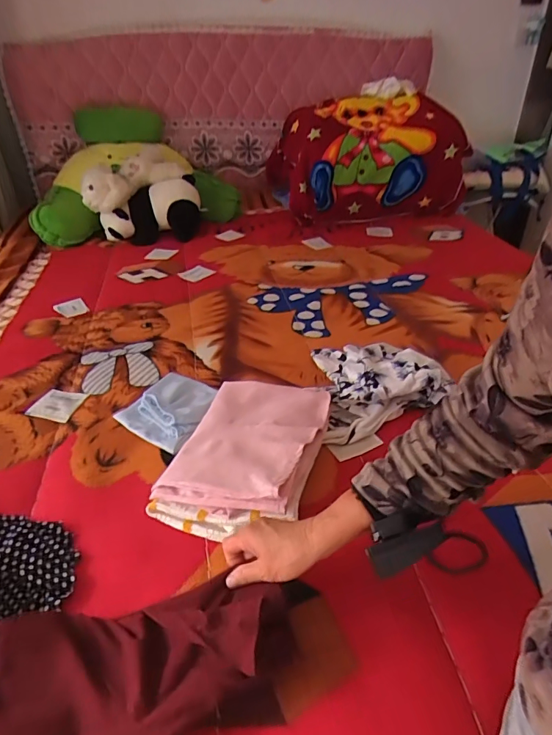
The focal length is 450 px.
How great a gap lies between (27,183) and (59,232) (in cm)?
30.6

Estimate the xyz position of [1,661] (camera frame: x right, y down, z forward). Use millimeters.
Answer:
(-249, 267, 405)

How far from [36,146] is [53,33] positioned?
0.344m

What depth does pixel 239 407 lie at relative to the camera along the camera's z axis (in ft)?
2.272

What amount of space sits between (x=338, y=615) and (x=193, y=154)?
1.655 metres

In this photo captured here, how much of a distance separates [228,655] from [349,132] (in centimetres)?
137.8

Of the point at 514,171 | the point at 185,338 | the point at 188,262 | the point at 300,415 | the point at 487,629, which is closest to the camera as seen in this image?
the point at 487,629

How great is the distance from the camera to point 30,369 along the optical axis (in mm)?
848

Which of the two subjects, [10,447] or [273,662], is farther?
[10,447]

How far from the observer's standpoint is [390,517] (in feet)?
1.312

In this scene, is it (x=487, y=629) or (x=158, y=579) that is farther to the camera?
(x=158, y=579)

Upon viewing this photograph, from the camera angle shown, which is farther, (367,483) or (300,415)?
(300,415)

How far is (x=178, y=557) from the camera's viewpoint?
536 mm

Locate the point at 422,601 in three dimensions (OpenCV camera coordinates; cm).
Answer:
(15.7, 25.1, 48.0)

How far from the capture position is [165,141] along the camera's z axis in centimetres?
151.2

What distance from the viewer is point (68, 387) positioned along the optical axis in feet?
2.674

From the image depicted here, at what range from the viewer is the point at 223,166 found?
164.1 cm

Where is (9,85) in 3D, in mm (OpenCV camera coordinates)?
(-770, -814, 1289)

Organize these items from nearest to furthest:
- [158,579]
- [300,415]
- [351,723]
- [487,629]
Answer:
[351,723] → [487,629] → [158,579] → [300,415]

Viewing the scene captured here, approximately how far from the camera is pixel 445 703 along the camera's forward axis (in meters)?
0.414

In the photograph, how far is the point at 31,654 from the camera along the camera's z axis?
1.355 ft

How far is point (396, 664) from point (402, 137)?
1374 mm

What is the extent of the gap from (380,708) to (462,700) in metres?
0.078
